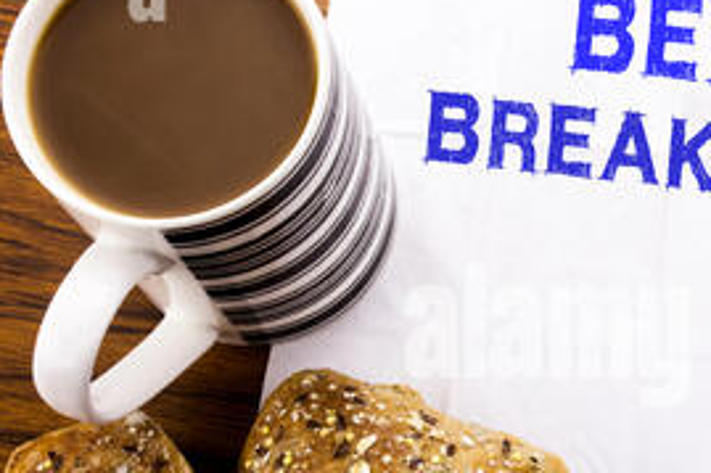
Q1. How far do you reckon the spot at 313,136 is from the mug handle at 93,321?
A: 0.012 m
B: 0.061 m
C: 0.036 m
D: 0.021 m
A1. B

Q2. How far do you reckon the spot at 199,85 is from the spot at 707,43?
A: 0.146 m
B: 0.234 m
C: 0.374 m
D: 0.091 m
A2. A

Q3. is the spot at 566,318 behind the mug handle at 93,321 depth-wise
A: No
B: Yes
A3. B

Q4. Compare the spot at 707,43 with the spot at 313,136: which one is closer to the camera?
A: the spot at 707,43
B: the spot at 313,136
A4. B

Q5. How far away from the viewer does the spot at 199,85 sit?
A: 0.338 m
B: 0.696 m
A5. A

